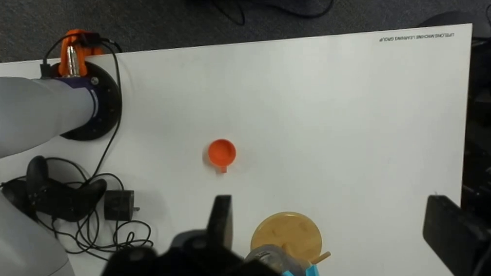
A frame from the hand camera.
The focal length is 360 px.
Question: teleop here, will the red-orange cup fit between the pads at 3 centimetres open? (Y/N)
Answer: N

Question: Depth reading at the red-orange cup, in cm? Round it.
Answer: about 75 centimetres

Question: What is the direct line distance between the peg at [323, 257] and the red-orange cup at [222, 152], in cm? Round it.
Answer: about 34 centimetres

